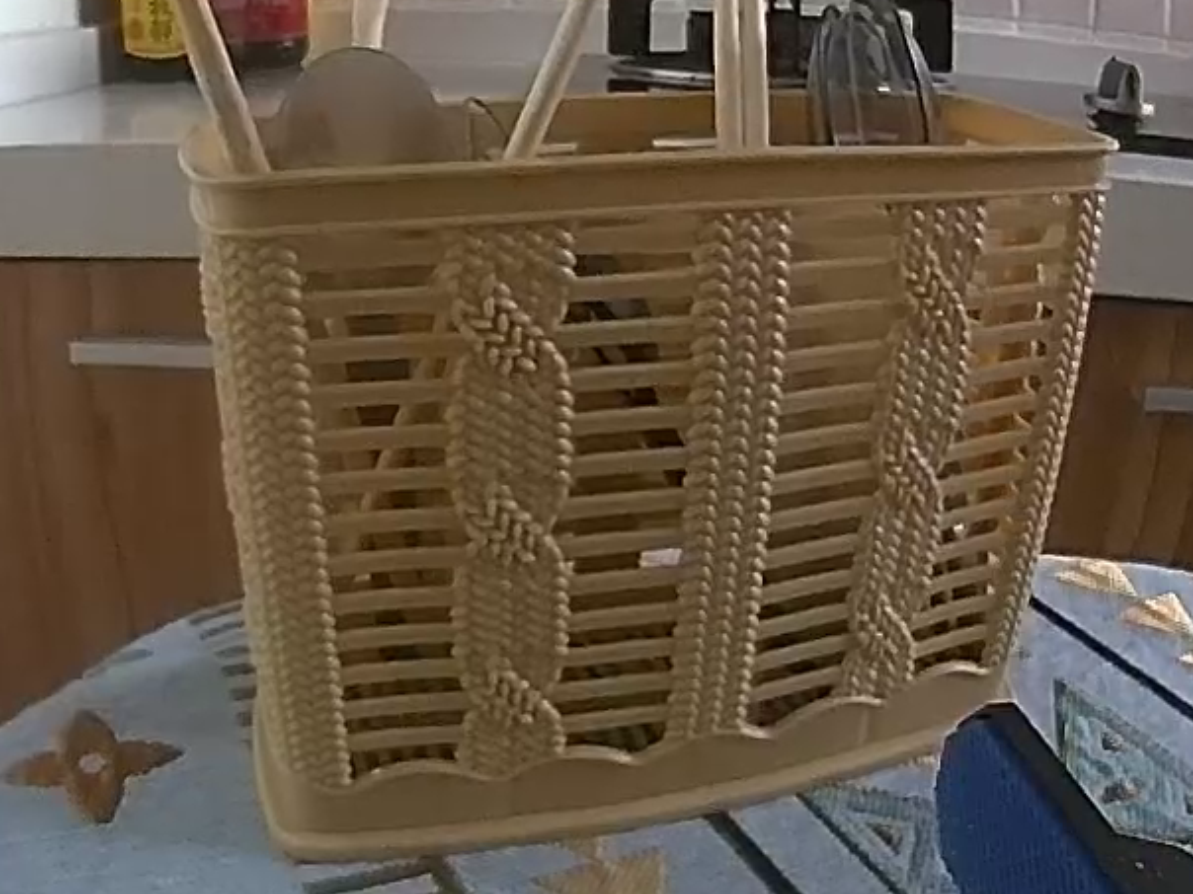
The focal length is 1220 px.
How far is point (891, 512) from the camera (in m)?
0.24
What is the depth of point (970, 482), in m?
0.24
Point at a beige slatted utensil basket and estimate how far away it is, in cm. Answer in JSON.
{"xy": [642, 462], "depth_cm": 21.9}
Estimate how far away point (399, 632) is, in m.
0.23
